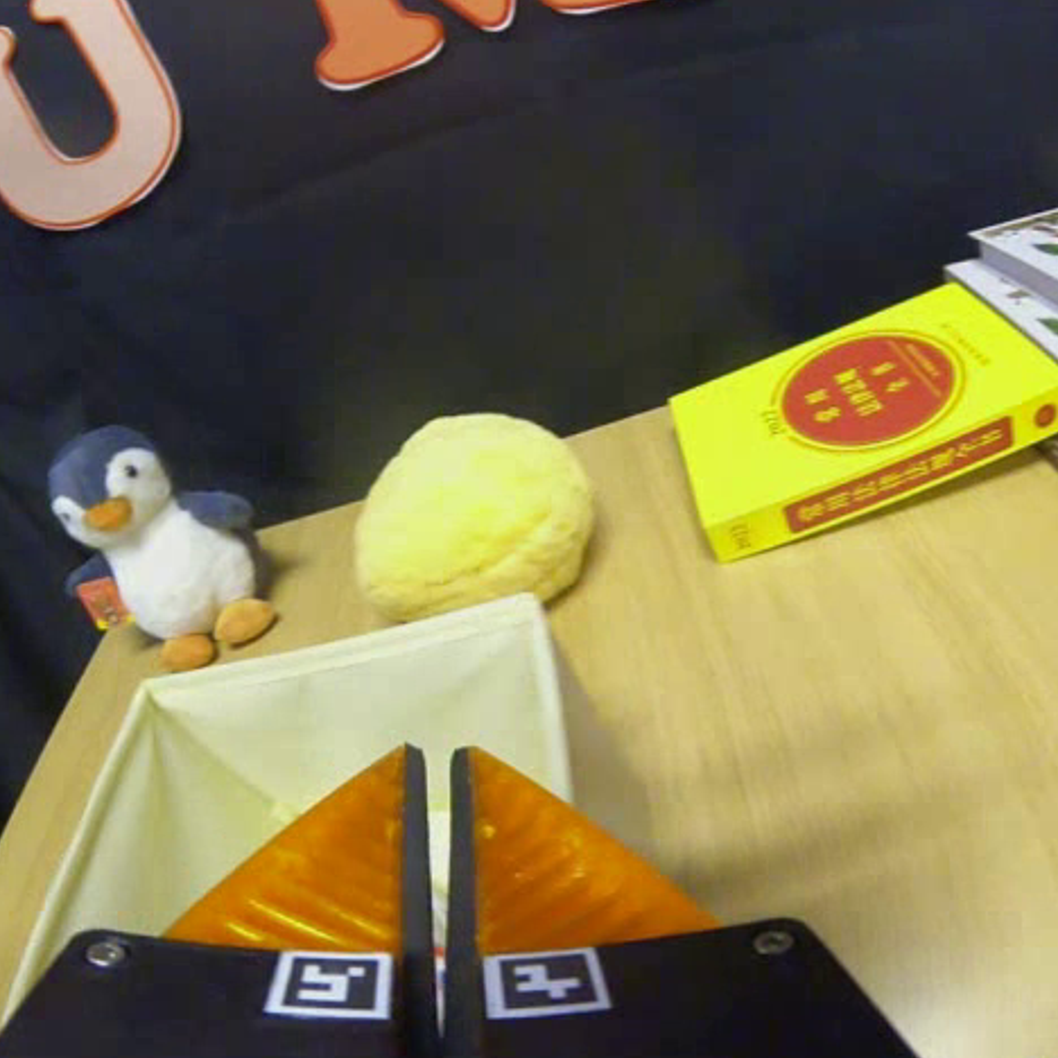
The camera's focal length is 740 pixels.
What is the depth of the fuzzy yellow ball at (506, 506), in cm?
46.2
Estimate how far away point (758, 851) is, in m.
0.262
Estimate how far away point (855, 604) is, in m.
0.368
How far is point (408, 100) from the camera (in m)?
0.595
